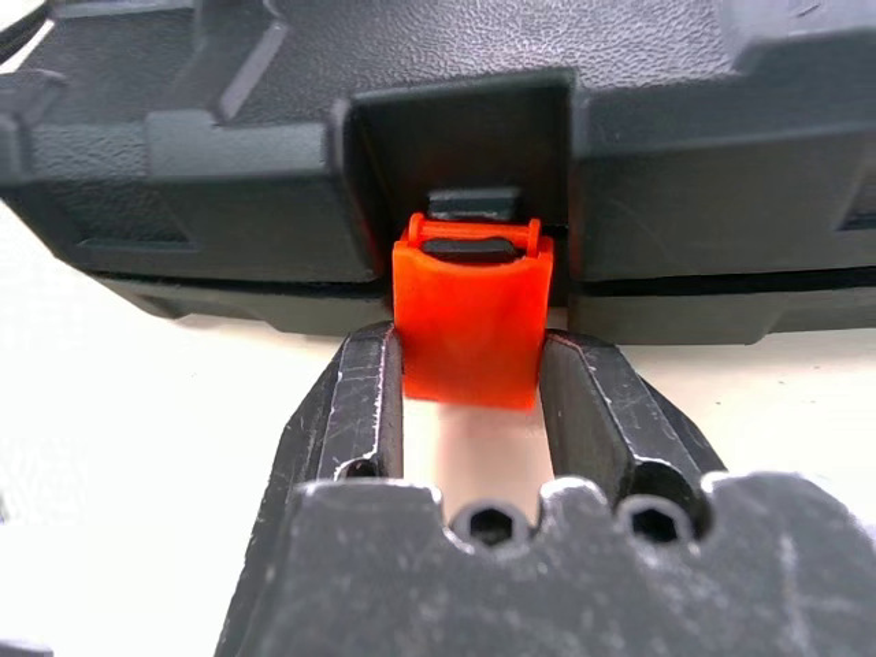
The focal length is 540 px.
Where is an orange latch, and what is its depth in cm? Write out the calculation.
Pixel: (470, 318)
Edges: (394, 307), (545, 315)
Apparent size = √((545 - 394)² + (315 - 307)²) = 151 px
Actual size ≈ 2.7 cm
Distance = focal length · actual size / apparent size = 540 · 2.7 / 151 = 9.7 cm
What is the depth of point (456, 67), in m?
0.08
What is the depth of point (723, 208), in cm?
7.8
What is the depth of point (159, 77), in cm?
10.2
